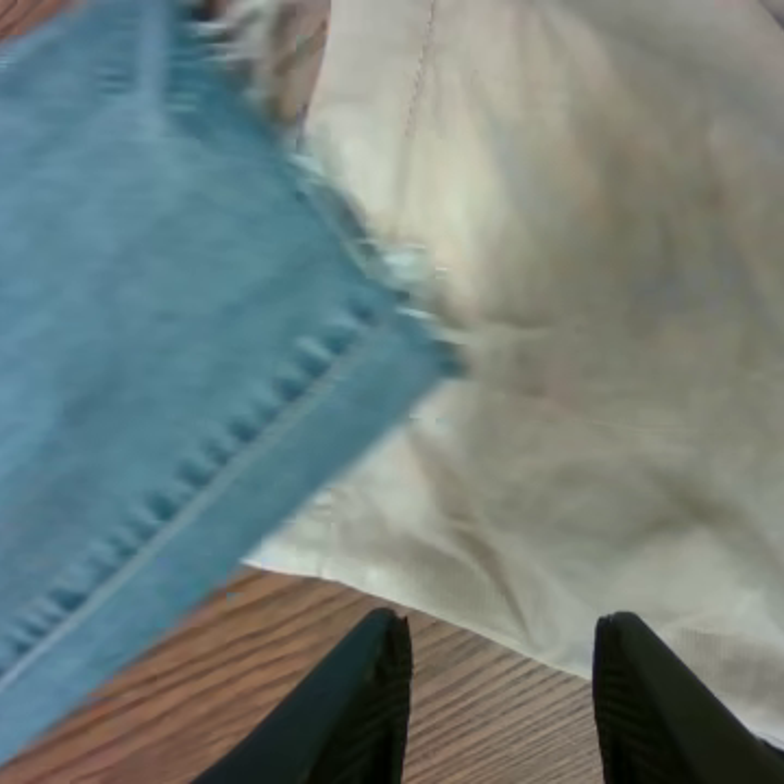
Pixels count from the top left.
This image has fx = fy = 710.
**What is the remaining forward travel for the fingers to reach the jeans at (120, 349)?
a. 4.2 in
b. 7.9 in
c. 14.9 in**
a

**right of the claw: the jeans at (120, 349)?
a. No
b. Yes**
a

